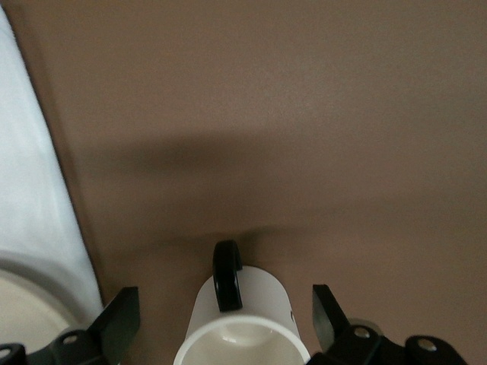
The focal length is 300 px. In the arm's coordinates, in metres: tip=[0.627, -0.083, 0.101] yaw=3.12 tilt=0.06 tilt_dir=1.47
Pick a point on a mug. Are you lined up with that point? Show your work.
Mug: at (239, 321)
Spot straight below the gripper: (229, 258)
Offset right in the picture ≈ 0.007 m
Offset up in the picture ≈ -0.035 m
Picture right, in the arm's axes = (cos(yaw), sin(yaw)) = (cos(3.12), sin(3.12)) = (-1.000, 0.022)
Picture up, in the arm's axes = (-sin(yaw), cos(yaw)) = (-0.022, -1.000)
Move = offset right × picture right + offset up × picture up = 0.007 × (-1.000, 0.022) + (-0.035) × (-0.022, -1.000) = (-0.006, 0.035) m
Target = tip + move = (0.627, -0.083) + (-0.006, 0.035) = (0.621, -0.048) m
Length of the move = √((-0.006)² + 0.035²) = 0.036 m
Lined up (within 0.02 m)? 0.036 ≥ 0.02, so no
